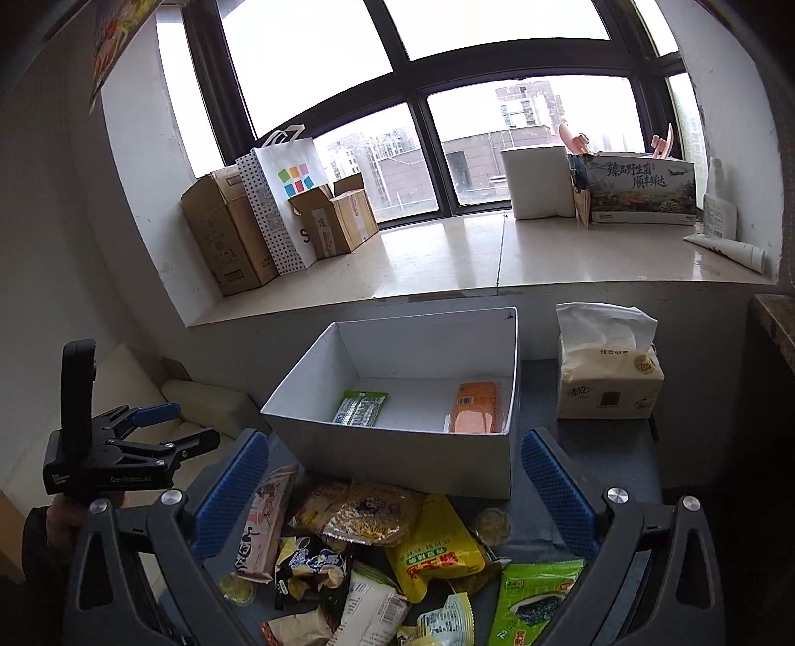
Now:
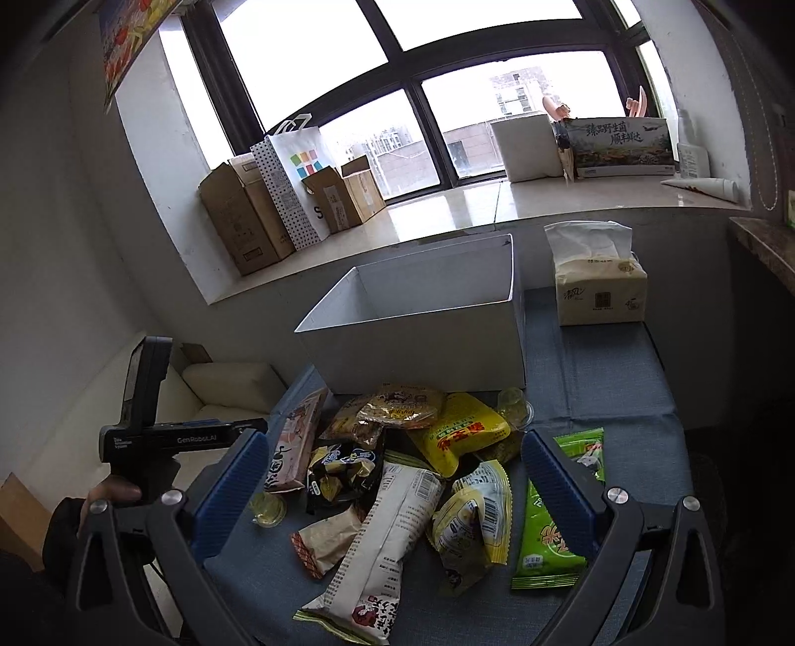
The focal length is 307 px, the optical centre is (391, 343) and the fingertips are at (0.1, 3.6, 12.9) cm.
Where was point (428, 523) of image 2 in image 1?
[392, 639]
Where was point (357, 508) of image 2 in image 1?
[324, 611]
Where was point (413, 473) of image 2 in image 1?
[380, 597]
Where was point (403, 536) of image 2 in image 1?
out of view
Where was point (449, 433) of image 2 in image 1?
[420, 561]
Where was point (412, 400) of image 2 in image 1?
[384, 510]
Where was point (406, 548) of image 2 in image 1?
out of view
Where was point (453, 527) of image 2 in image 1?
out of view
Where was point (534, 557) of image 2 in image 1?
out of view
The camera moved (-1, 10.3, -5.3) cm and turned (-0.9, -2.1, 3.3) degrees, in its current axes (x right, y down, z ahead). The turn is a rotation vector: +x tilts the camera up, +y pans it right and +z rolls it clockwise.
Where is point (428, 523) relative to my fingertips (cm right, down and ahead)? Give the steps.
Same point in image 1: (392, 639)
Lens distortion: too large to triangulate
Depth ~ 23.1 cm
Right of the camera ~ 3.2 cm
Down from the camera ~ 15.5 cm
From the fingertips = (right, down, depth) - fingertips = (3.2, 15.5, 23.1) - (0.1, 3.6, 12.9) = (3.1, 11.9, 10.2) cm
Is that point where the fingertips would close? no
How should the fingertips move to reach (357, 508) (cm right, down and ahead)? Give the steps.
Same point in image 1: (324, 611)
Lens distortion: too large to triangulate
Depth ~ 27.3 cm
Right of the camera ~ -3.4 cm
Down from the camera ~ 16.4 cm
From the fingertips = (right, down, depth) - fingertips = (-3.4, 16.4, 27.3) - (0.1, 3.6, 12.9) = (-3.5, 12.8, 14.4) cm
Is that point where the fingertips would close? no
